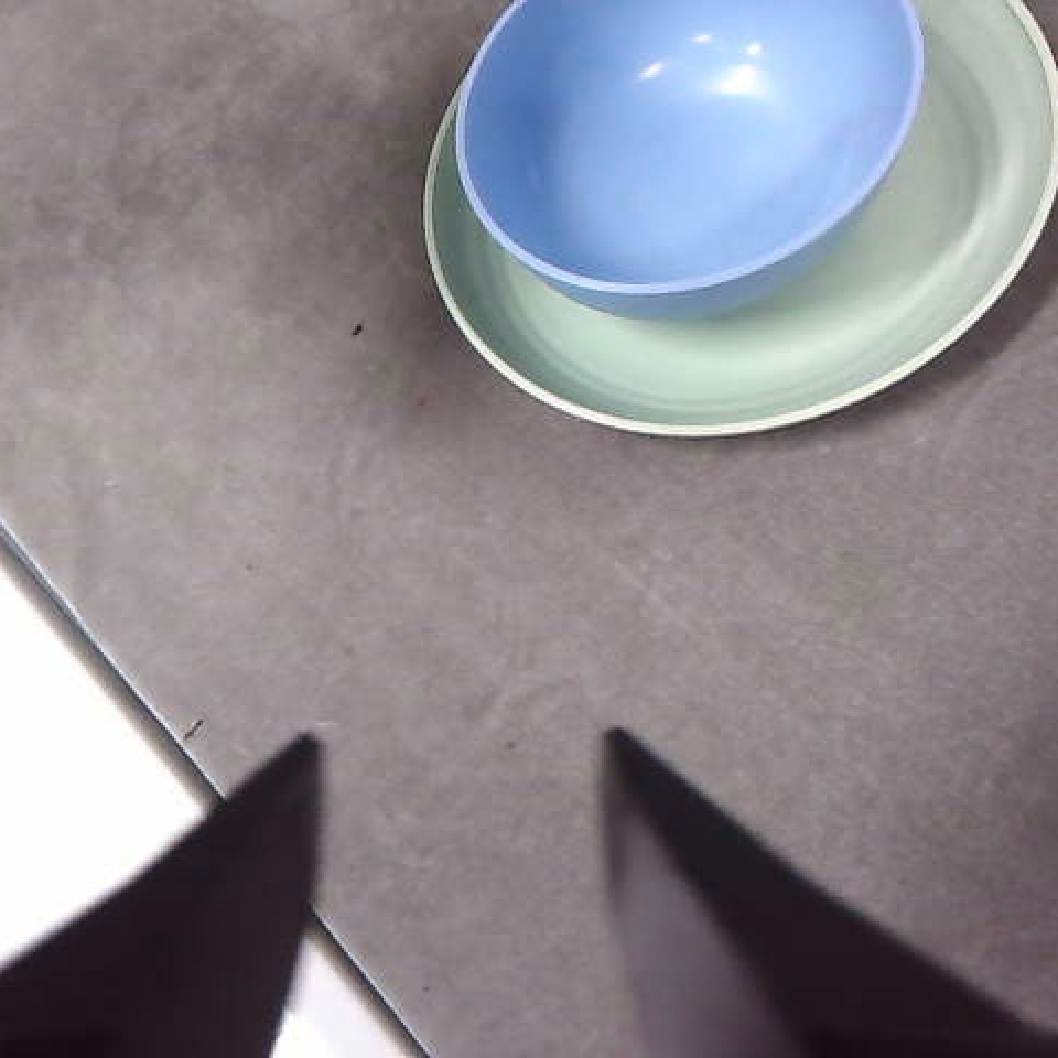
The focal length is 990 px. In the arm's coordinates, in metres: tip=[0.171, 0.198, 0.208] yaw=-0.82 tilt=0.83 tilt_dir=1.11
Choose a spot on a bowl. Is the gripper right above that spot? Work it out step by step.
Bowl: at (693, 133)
Spot straight below the gripper: (683, 863)
Offset right in the picture: about 0.025 m
Offset up in the picture: about 0.241 m
Picture right, in the arm's axes = (cos(yaw), sin(yaw)) = (cos(-0.82), sin(-0.82)) = (0.682, -0.731)
Picture up, in the arm's axes = (-sin(yaw), cos(yaw)) = (0.731, 0.682)
Move = offset right * picture right + offset up * picture up = 0.025 * (0.682, -0.731) + 0.241 * (0.731, 0.682) = (0.193, 0.146) m
Goal = tip + move = (0.171, 0.198) + (0.193, 0.146) = (0.364, 0.344) m
Length of the move = sqrt(0.193^2 + 0.146^2) = 0.242 m
Lined up (within 0.02 m)? 0.242 >= 0.02, so no
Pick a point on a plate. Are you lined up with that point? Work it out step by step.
Plate: at (880, 309)
Spot straight below the gripper: (683, 863)
Offset right in the picture: about 0.074 m
Offset up in the picture: about 0.158 m
Picture right, in the arm's axes = (cos(yaw), sin(yaw)) = (cos(-0.82), sin(-0.82)) = (0.682, -0.731)
Picture up, in the arm's axes = (-sin(yaw), cos(yaw)) = (0.731, 0.682)
Move = offset right * picture right + offset up * picture up = 0.074 * (0.682, -0.731) + 0.158 * (0.731, 0.682) = (0.166, 0.054) m
Goal = tip + move = (0.171, 0.198) + (0.166, 0.054) = (0.337, 0.252) m
Length of the move = sqrt(0.166^2 + 0.054^2) = 0.175 m
Lined up (within 0.02 m)? 0.175 >= 0.02, so no
